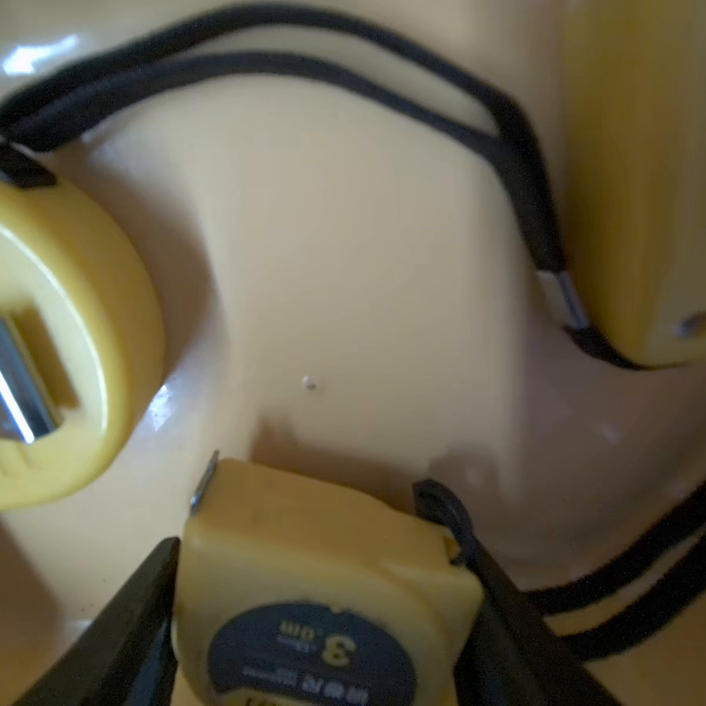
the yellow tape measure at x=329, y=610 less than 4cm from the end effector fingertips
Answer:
Yes
